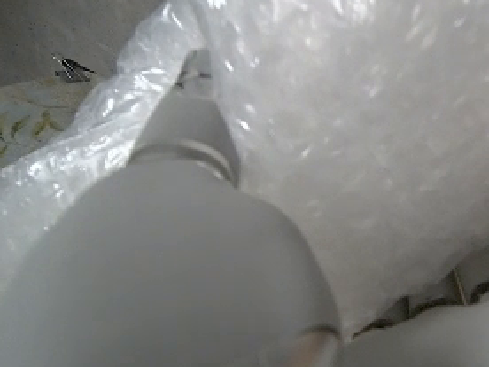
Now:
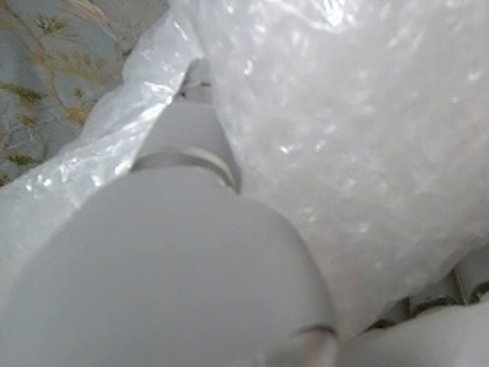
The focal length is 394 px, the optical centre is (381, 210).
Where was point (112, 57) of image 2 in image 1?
hidden
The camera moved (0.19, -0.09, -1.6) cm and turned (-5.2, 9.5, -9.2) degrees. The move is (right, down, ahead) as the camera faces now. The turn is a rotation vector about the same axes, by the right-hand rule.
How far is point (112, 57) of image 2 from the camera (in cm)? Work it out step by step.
Same point in image 1: hidden, so can't triangulate
Depth ≈ 73.4 cm
